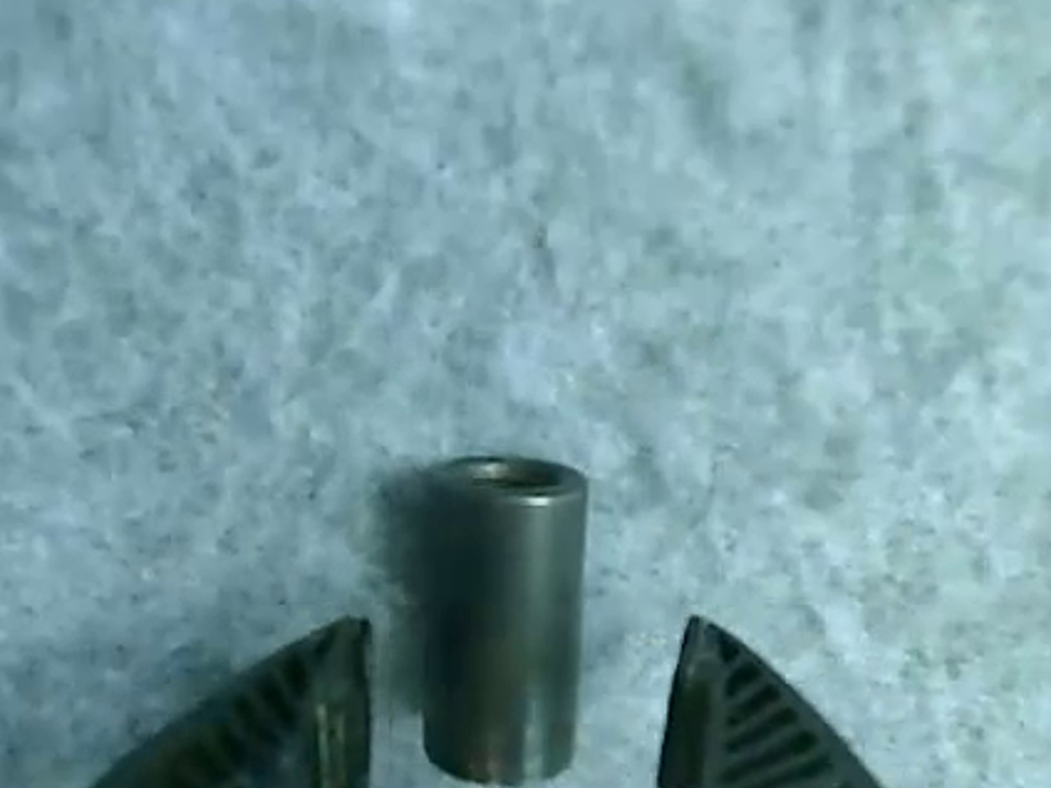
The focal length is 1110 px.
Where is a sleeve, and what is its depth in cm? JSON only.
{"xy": [504, 623], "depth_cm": 12.1}
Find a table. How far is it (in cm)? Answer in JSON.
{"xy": [8, 147], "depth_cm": 12.0}
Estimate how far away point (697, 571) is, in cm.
13.6
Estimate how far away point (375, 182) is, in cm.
12.3
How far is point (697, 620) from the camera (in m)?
0.131
